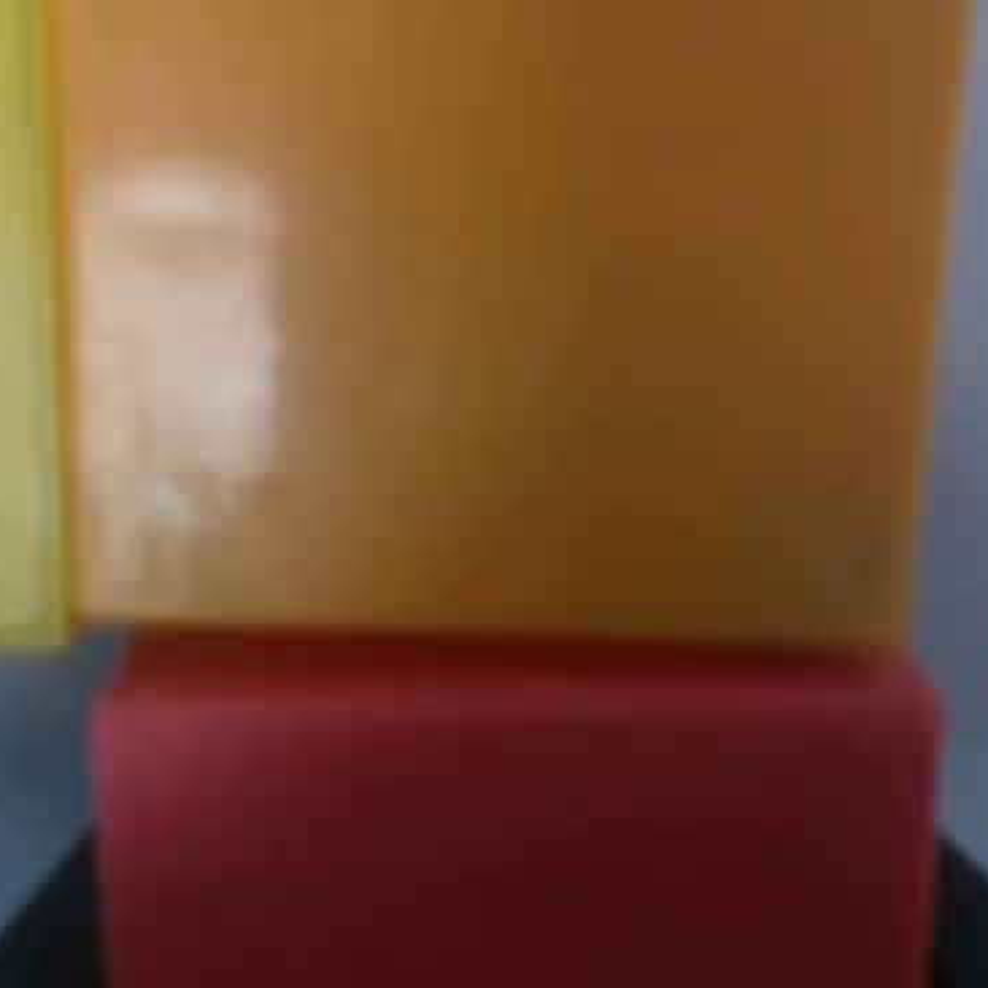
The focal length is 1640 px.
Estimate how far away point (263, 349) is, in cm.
8.1
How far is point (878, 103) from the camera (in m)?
0.073
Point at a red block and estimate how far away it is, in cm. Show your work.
Position in the image: (400, 859)
Edge pixels: (101, 854), (932, 854)
Apparent size = 932 − 101 = 831 px
Real size ≈ 4.4 cm
Depth = focal length × real size ÷ apparent size = 1640 × 4.4 ÷ 831 = 8.7 cm
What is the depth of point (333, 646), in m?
0.089
